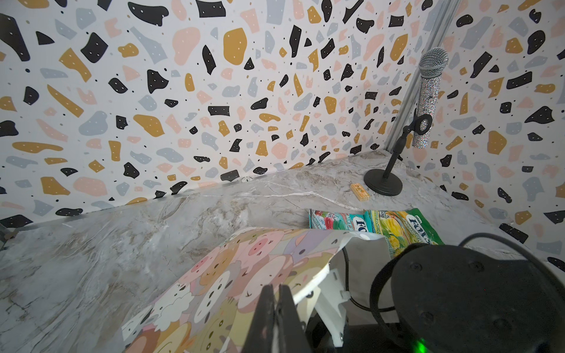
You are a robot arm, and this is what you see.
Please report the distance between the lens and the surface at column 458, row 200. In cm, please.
I'd say 59.9 centimeters.
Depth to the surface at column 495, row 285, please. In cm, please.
It's about 9.6 centimeters away.
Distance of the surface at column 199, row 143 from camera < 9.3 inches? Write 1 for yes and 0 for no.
0
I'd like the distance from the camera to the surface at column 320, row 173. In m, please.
I'd estimate 0.662 meters.
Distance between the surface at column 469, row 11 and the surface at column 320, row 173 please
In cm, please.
It's about 58.1 centimeters.
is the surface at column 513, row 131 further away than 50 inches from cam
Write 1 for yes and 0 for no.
0
